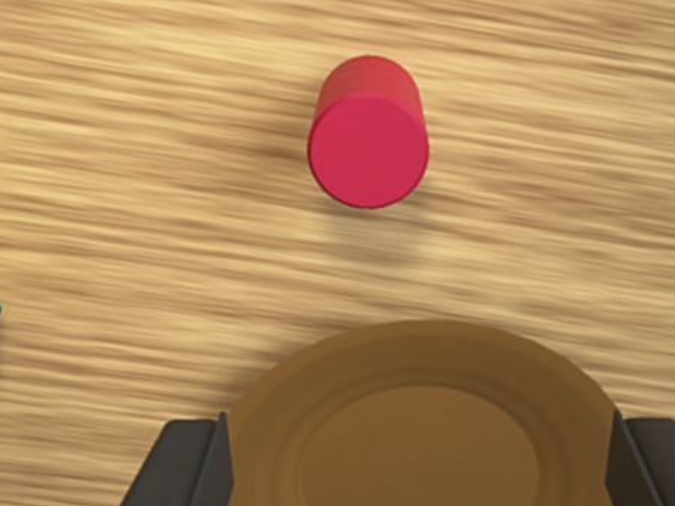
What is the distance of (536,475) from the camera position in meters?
0.329

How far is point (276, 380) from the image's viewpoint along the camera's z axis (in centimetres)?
29.8

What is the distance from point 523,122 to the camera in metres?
0.266

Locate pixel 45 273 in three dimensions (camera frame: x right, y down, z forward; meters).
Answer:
(-0.111, 0.008, 0.301)

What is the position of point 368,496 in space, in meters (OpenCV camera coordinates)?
(0.014, 0.107, 0.338)

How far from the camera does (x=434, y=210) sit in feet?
0.925

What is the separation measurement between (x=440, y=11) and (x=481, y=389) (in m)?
0.147

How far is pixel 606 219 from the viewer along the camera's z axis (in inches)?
11.03

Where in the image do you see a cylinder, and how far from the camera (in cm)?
(368, 133), 21.7 cm

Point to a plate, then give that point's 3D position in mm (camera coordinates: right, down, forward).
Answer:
(421, 476), at (36, 97, 332)

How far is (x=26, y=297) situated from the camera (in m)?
0.306

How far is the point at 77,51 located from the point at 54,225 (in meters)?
0.066

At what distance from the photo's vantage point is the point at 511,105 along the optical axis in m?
0.264

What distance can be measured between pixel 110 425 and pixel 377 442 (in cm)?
11.4

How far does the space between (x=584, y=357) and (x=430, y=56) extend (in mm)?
136

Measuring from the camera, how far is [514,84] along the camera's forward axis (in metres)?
0.261
